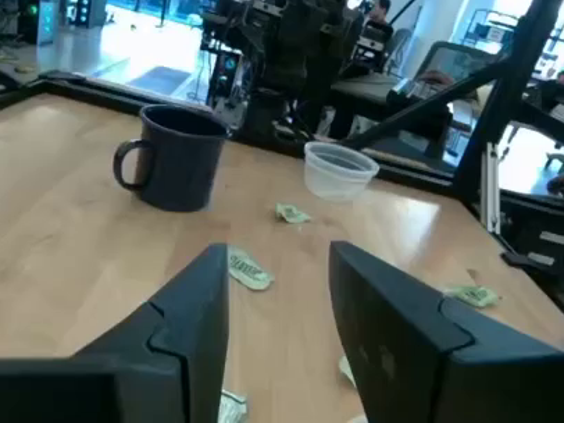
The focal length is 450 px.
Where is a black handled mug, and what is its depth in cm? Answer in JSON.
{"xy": [175, 155], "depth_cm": 46.9}
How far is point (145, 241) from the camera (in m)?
0.423
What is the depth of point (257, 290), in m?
0.395
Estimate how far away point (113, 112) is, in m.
0.753
